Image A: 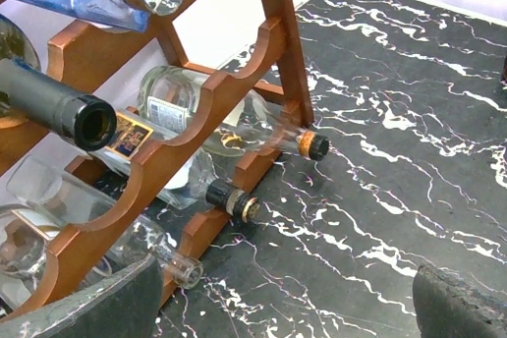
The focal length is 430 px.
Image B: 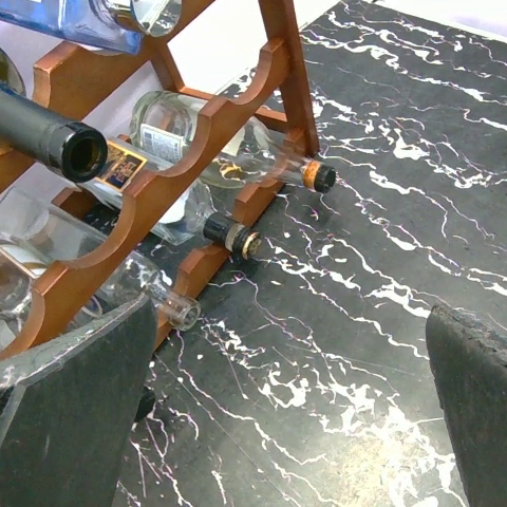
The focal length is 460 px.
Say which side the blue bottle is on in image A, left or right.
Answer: left
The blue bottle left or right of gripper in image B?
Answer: left
